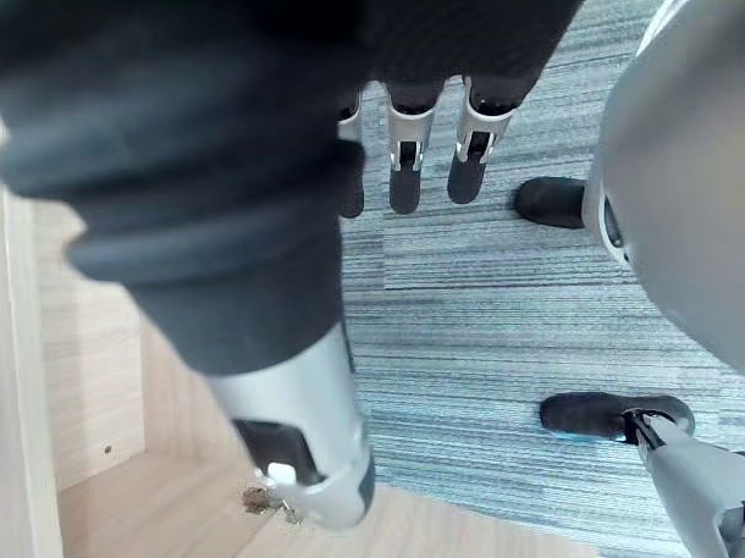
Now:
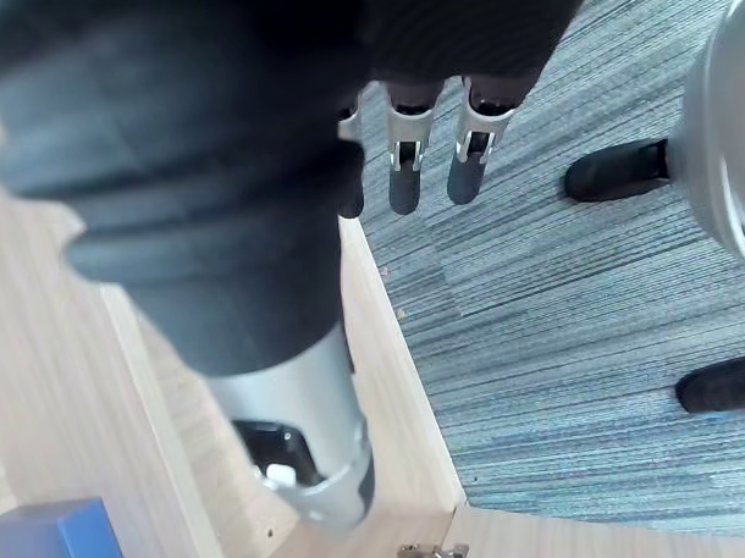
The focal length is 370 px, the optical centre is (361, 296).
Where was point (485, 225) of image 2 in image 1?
[435, 209]
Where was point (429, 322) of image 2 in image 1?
[353, 285]
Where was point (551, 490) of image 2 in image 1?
[408, 470]
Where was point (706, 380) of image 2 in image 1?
[567, 404]
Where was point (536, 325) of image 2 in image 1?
[447, 317]
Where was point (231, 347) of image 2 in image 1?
on the gripper
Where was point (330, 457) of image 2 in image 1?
on the gripper
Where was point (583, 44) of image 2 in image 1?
[572, 77]
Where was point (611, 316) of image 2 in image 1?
[511, 328]
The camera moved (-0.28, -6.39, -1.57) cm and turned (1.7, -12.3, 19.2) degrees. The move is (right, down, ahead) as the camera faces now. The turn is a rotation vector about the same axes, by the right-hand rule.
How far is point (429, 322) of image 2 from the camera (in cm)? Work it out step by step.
In image 1: (353, 285)
Lens distortion: small
Corrected for the turn = (353, 285) rotated by (-1.7, 12.3, -19.2) degrees = (430, 286)
Shift in y = 286 - 322 = -36 px
Pixels from centre = 286 - 296 = -10 px
Depth = (focal length * move down - pixels from centre * move ahead) / shift = (370 * (-6.39) - (-10) * (-1.57)) / (-36) = (-2364.3 - 15.7) / (-36) = -2380 / (-36) = 66.1 cm
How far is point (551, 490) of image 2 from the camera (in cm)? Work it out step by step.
In image 1: (408, 470)
Lens distortion: small
Corrected for the turn = (408, 470) rotated by (-1.7, 12.3, -19.2) degrees = (555, 455)
Shift in y = 455 - 490 = -35 px
Pixels from centre = 455 - 296 = 159 px
Depth = (focal length * move down - pixels from centre * move ahead) / shift = (370 * (-6.39) - 159 * (-1.57)) / (-35) = (-2364.3 - (-249.63)) / (-35) = -2114.67 / (-35) = 60.4 cm
